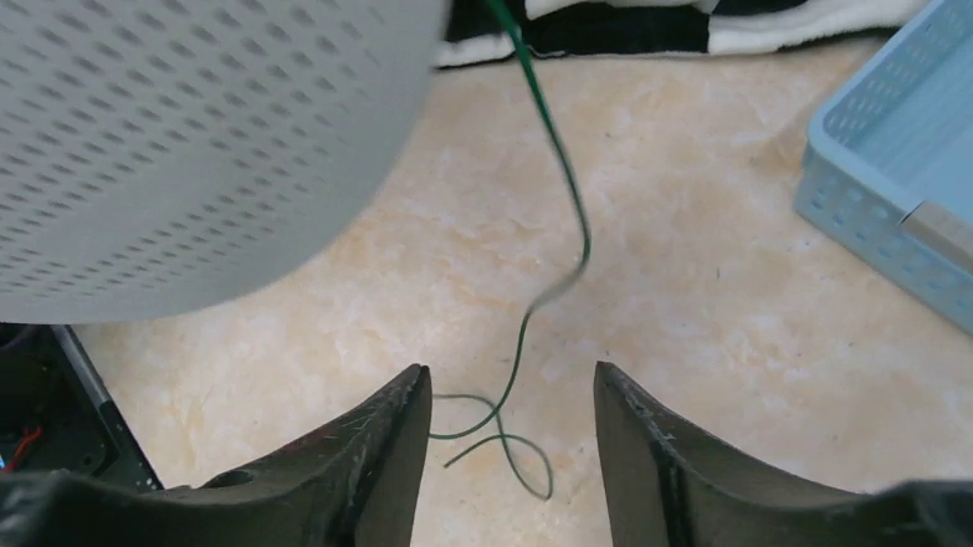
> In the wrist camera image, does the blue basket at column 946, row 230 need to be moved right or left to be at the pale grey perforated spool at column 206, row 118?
Left.
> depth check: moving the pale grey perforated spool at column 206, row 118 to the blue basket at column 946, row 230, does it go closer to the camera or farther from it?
Farther.
